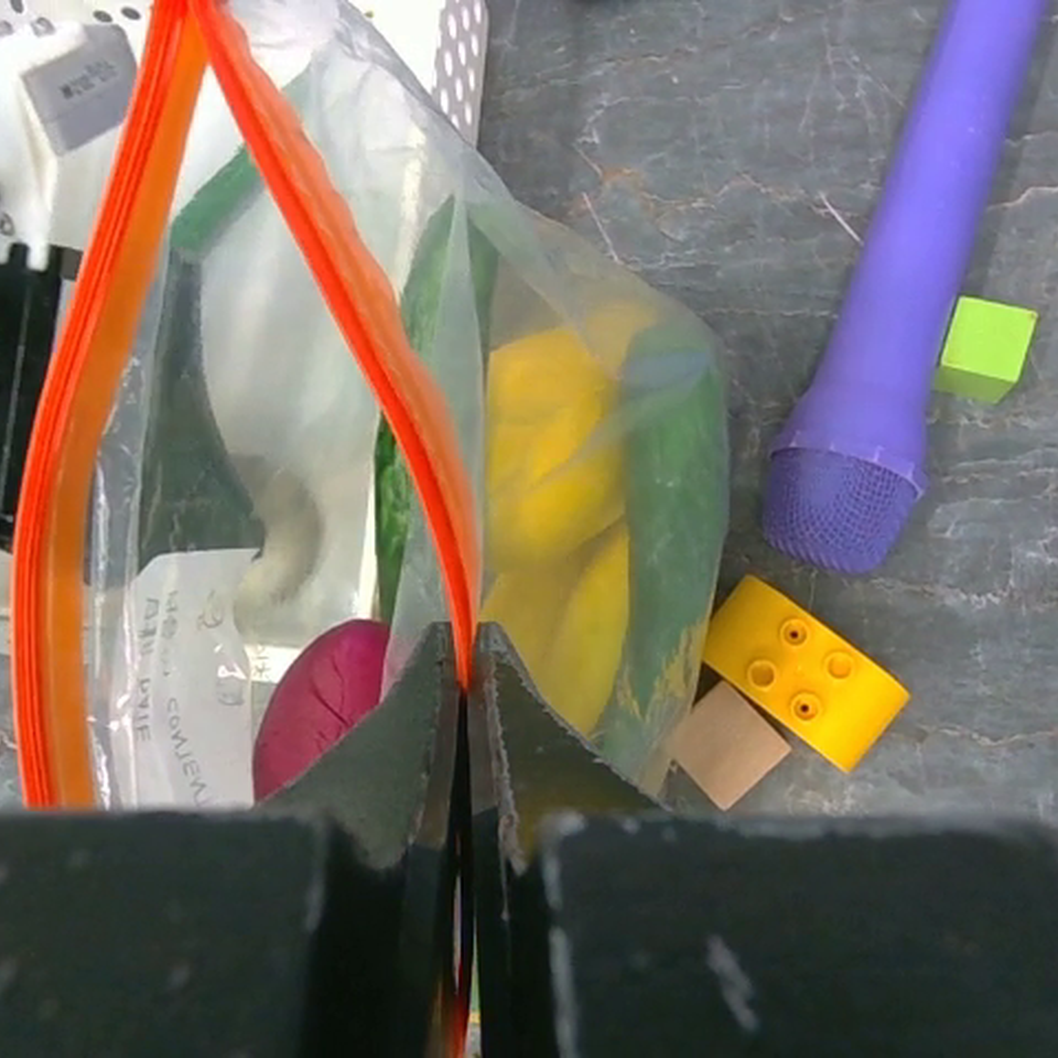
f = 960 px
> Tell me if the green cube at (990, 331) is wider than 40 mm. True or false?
false
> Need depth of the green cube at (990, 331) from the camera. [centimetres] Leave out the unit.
30.5
